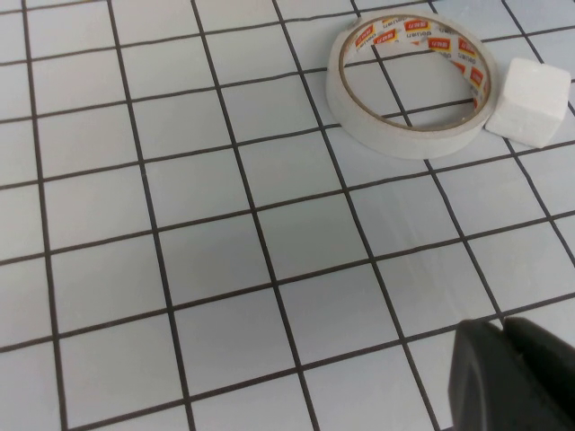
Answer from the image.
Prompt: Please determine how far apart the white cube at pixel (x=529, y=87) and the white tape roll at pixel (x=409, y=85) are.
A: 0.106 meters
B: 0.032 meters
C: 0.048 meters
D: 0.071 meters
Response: D

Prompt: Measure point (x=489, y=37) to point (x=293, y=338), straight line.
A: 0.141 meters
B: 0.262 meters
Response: B

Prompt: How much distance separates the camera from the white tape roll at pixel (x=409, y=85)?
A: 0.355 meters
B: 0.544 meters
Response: A

